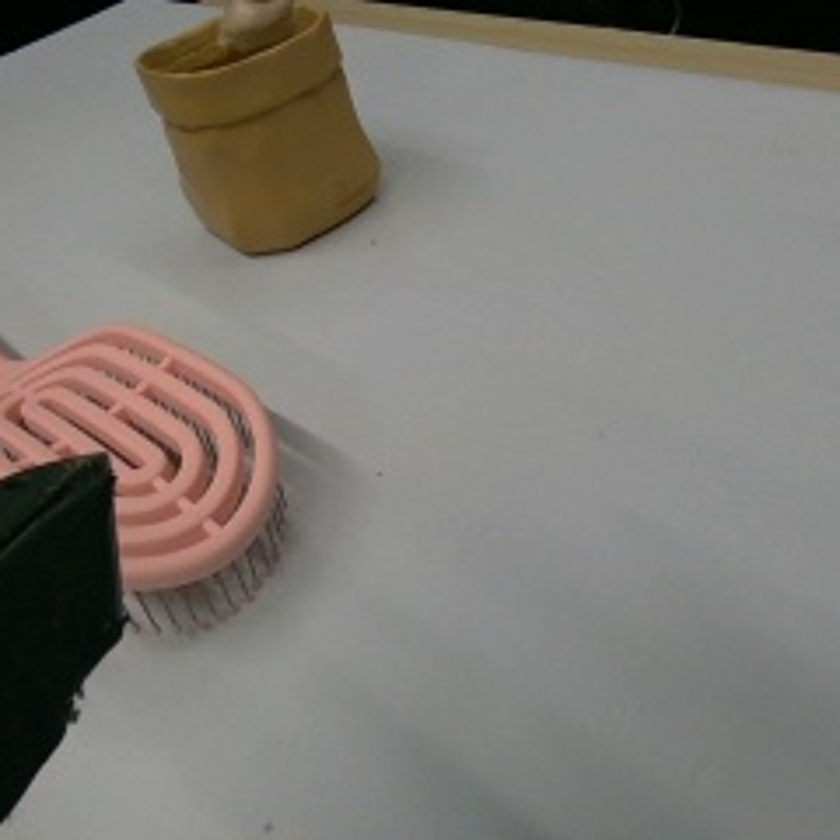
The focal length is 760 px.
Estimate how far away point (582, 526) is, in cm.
20.0
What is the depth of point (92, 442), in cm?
20.5
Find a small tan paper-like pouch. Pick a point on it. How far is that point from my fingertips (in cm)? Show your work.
Where the fingertips would meet: at (471, 464), depth ≈ 11.2 cm
Small tan paper-like pouch: at (264, 145), depth ≈ 28.8 cm
Forward = object depth − fingertip depth = 28.8 − 11.2 = 17.6 cm
Right of the fingertips ≈ -6.5 cm
Down from the fingertips ≈ -11.1 cm
Distance = √(forward² + right² + down²) = √(17.6² + (-6.5)² + (-11.1)²) = 21.8 cm
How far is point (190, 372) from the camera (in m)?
0.219
